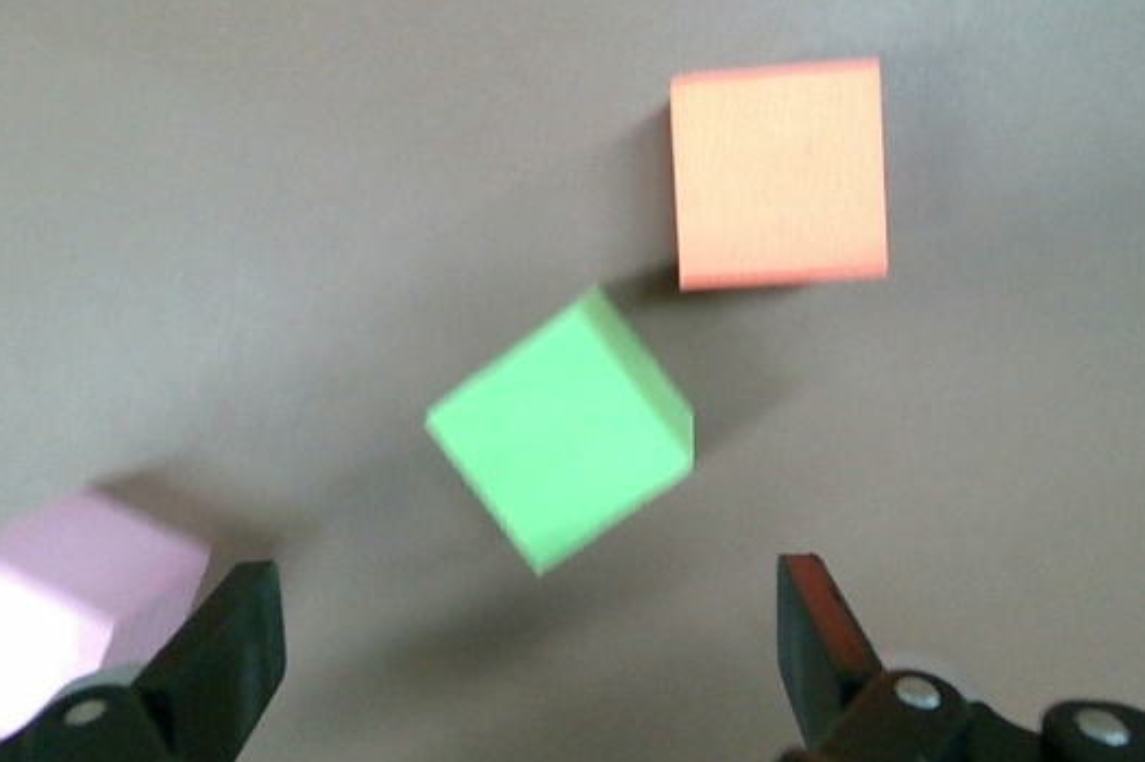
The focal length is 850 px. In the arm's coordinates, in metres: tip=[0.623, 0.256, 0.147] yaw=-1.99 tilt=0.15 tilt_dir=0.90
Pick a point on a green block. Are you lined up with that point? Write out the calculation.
Green block: pixel (571, 432)
Spot straight below the gripper: (590, 441)
Error right in the picture ≈ -0.007 m
Error up in the picture ≈ 0.003 m
Picture right, in the arm's axes = (cos(yaw), sin(yaw)) = (cos(-1.99), sin(-1.99)) = (-0.407, -0.913)
Picture up, in the arm's axes = (-sin(yaw), cos(yaw)) = (0.913, -0.407)
Move = error right * picture right + error up * picture up = -0.007 * (-0.407, -0.913) + 0.003 * (0.913, -0.407) = (0.006, 0.005) m
New position = tip + move = (0.623, 0.256) + (0.006, 0.005) = (0.629, 0.261) m
Distance to move = sqrt(0.006^2 + 0.005^2) = 0.008 m
Lined up (within 0.02 m)? 0.008 < 0.02, so yes
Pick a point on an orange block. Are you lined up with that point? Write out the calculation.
Orange block: pixel (780, 144)
Spot straight below the gripper: (590, 441)
Error right in the picture ≈ 0.054 m
Error up in the picture ≈ 0.085 m
Picture right, in the arm's axes = (cos(yaw), sin(yaw)) = (cos(-1.99), sin(-1.99)) = (-0.407, -0.913)
Picture up, in the arm's axes = (-sin(yaw), cos(yaw)) = (0.913, -0.407)
Move = error right * picture right + error up * picture up = 0.054 * (-0.407, -0.913) + 0.085 * (0.913, -0.407) = (0.056, -0.084) m
New position = tip + move = (0.623, 0.256) + (0.056, -0.084) = (0.679, 0.172) m
Distance to move = sqrt(0.056^2 + (-0.084)^2) = 0.101 m
Lined up (within 0.02 m)? 0.101 >= 0.02, so no
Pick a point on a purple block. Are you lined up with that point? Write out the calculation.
Purple block: pixel (83, 586)
Spot straight below the gripper: (590, 441)
Error right in the picture ≈ -0.182 m
Error up in the picture ≈ -0.061 m
Picture right, in the arm's axes = (cos(yaw), sin(yaw)) = (cos(-1.99), sin(-1.99)) = (-0.407, -0.913)
Picture up, in the arm's axes = (-sin(yaw), cos(yaw)) = (0.913, -0.407)
Move = error right * picture right + error up * picture up = -0.182 * (-0.407, -0.913) + (-0.061) * (0.913, -0.407) = (0.018, 0.191) m
New position = tip + move = (0.623, 0.256) + (0.018, 0.191) = (0.641, 0.447) m
Distance to move = sqrt(0.018^2 + 0.191^2) = 0.192 m
Lined up (within 0.02 m)? 0.192 >= 0.02, so no
